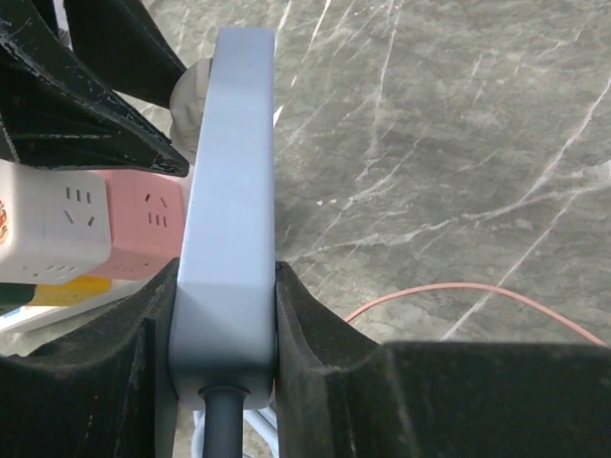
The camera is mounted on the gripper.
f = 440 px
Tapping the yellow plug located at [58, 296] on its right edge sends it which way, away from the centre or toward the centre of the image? away from the centre
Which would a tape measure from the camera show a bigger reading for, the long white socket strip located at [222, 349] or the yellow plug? the yellow plug
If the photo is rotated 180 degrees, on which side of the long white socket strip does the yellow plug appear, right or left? right
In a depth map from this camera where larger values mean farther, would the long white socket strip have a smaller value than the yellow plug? yes
